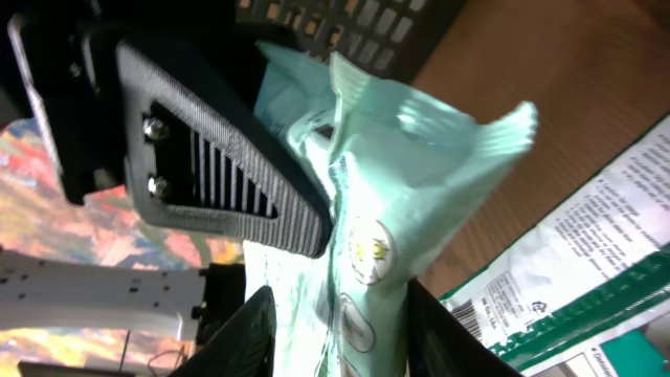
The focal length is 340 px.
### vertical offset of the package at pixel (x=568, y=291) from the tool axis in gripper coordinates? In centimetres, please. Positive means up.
-6.2

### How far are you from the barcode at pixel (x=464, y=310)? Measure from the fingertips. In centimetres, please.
19.9

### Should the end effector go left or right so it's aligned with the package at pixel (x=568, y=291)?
right

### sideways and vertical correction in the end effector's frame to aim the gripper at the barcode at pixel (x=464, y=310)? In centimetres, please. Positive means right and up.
[10.0, -12.0]

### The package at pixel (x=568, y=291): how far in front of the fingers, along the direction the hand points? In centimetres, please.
7.8

